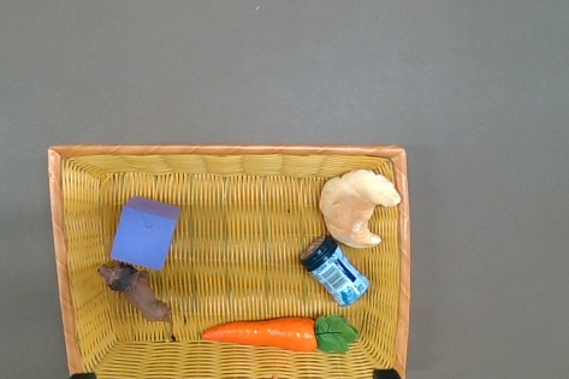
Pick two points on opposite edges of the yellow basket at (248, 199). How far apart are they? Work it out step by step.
True span ≈ 39.3 cm
Opposite edges: (58, 268), (409, 268)
Span in pixels = 409 − 58 = 351 px
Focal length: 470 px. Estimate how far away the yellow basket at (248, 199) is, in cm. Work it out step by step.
Distance = focal length × true span ÷ span in pixels = 470 × 39.3 ÷ 351 = 52.6 cm
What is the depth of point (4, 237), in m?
0.58
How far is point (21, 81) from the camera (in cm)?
55.7
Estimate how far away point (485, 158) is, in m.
0.58
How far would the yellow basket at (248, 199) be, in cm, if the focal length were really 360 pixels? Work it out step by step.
Distance = focal length × true span ÷ span in pixels = 360 × 39.3 ÷ 351 = 40.3 cm
